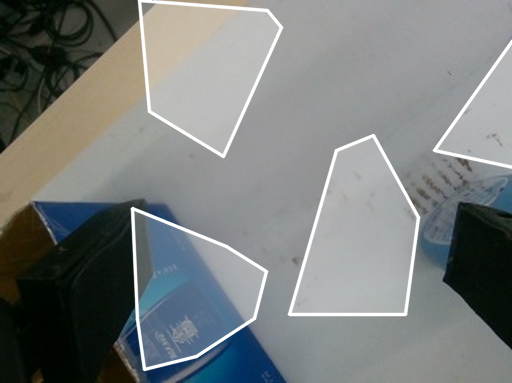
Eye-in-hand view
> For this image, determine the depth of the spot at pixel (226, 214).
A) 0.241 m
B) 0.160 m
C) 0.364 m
C
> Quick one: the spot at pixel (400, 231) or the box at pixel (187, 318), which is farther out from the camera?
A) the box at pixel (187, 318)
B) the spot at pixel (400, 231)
B
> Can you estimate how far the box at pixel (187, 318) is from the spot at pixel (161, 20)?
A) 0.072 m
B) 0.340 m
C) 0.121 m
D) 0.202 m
B
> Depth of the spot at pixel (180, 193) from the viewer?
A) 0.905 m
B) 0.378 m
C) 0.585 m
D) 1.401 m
B
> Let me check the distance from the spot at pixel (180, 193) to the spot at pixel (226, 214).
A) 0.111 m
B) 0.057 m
B
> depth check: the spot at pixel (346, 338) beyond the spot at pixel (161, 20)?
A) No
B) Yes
A
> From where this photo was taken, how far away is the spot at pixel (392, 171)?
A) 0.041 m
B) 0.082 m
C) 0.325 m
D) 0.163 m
C
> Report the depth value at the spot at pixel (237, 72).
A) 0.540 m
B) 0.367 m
B
